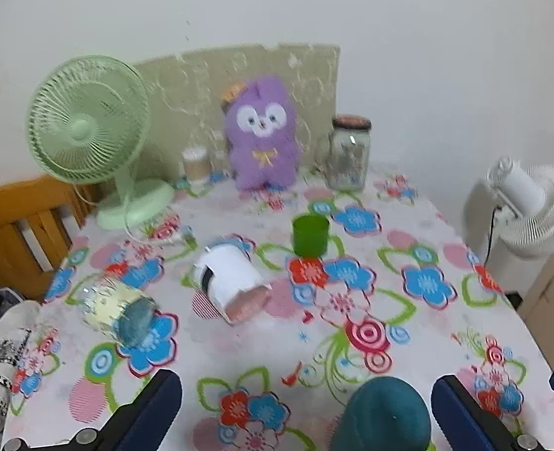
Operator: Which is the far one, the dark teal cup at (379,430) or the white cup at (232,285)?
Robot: Looks like the white cup.
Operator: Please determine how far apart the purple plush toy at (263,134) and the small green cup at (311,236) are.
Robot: Around 9.9 in, point to point.
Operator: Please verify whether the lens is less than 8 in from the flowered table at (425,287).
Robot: No
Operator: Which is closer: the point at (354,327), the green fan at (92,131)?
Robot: The point at (354,327) is closer.
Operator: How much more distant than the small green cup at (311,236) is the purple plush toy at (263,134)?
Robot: Depth difference is 6.0 in.
